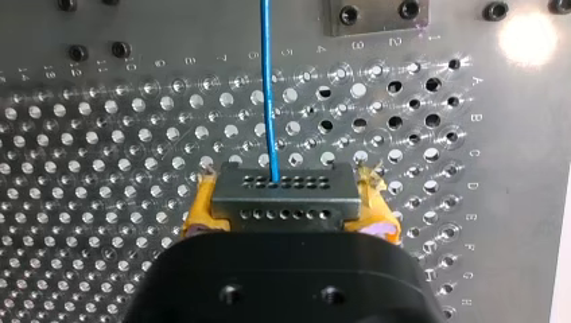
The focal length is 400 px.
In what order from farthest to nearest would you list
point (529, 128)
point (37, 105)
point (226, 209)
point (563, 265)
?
point (37, 105) > point (563, 265) > point (529, 128) > point (226, 209)

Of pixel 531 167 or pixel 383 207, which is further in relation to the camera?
pixel 531 167

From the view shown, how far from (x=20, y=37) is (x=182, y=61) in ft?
0.372

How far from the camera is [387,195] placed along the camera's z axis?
0.818ft

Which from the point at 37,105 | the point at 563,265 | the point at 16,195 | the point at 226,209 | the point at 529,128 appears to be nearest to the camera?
the point at 226,209

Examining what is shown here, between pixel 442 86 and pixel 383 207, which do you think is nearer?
pixel 383 207

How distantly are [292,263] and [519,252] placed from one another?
0.217 m

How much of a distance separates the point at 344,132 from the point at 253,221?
0.443 ft

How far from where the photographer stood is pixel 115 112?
269 millimetres

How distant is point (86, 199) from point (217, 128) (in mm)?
119

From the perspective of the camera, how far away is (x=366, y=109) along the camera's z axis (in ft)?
0.771

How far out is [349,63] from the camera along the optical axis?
22.9cm

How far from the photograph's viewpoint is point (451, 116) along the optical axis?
22.7 centimetres

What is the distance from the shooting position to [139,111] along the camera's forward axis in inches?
10.42

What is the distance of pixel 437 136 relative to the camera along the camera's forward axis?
232mm

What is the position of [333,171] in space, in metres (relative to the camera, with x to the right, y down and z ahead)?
(0.016, 0.002, 0.130)

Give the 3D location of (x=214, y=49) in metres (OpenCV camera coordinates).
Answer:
(-0.042, -0.070, 0.242)

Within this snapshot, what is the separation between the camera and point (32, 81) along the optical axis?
0.897ft

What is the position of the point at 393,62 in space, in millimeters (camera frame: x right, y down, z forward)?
(61, -58, 224)

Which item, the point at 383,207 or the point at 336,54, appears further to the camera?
the point at 336,54

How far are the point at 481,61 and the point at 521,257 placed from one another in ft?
0.399

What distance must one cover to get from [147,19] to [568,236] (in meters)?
0.282

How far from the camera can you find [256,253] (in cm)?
8.5
